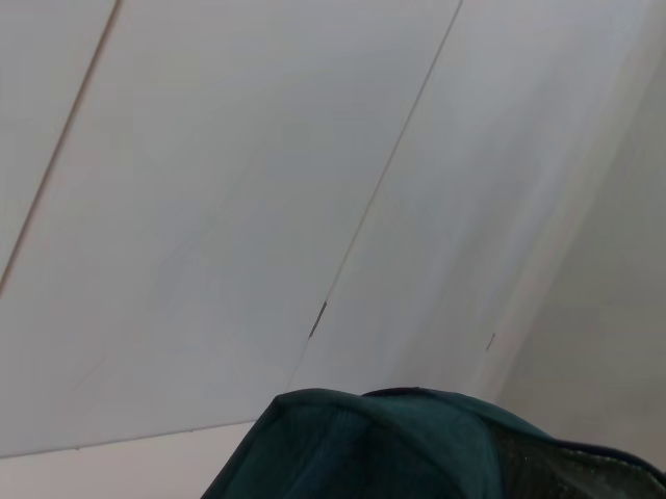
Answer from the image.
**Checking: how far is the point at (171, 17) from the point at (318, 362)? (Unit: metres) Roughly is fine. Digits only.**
0.5

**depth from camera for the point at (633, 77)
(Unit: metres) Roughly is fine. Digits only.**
1.4

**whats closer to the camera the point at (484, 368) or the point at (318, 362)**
point at (318, 362)

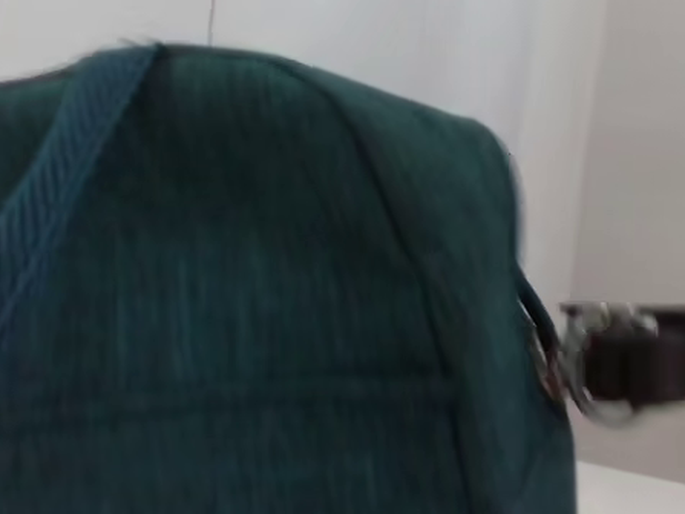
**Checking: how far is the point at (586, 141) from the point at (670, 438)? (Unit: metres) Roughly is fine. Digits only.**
0.5

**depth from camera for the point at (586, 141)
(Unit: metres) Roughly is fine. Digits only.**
1.6

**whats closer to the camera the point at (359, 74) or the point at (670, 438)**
point at (359, 74)

